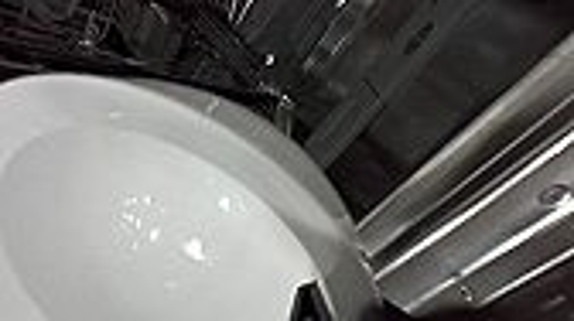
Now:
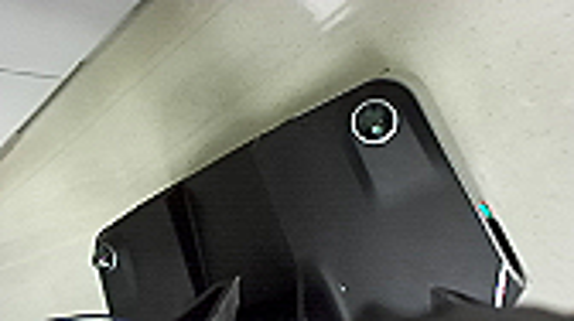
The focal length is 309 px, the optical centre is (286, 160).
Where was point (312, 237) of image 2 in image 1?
out of view
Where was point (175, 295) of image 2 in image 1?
out of view
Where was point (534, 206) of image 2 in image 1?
out of view
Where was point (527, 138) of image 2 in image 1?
out of view
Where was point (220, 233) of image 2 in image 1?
out of view
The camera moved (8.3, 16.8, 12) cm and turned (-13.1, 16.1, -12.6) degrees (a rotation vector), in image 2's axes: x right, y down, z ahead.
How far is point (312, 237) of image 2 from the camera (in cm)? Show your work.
In image 1: out of view, so can't triangulate
Estimated depth: about 40.2 cm
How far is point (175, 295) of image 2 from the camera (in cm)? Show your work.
In image 1: out of view, so can't triangulate
Estimated depth: about 50.7 cm
